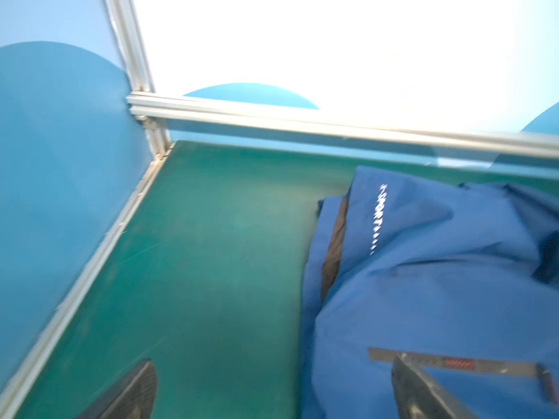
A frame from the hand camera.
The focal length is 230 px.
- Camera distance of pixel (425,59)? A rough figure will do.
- approximately 44 cm
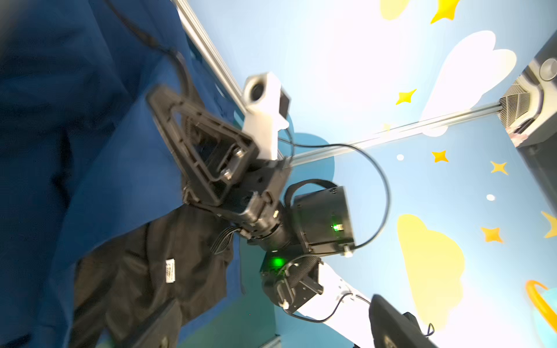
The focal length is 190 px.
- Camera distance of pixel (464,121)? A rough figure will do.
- approximately 77 cm
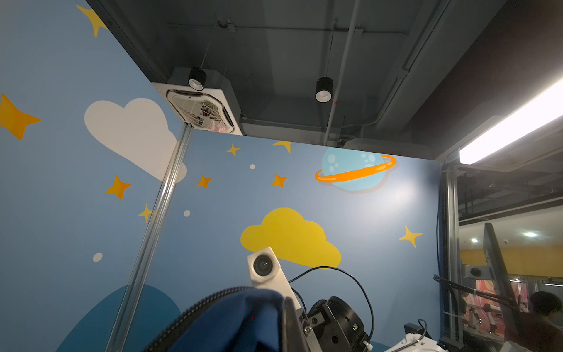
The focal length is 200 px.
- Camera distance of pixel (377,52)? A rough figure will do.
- approximately 232 cm
